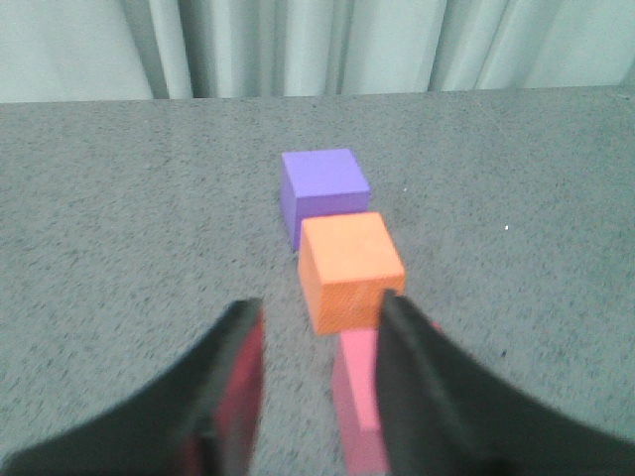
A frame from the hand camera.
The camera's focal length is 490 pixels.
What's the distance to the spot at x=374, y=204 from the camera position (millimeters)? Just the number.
463
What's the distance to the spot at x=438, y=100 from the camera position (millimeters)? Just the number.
630
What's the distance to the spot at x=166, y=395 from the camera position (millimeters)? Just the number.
75
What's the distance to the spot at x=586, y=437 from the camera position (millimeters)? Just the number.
63
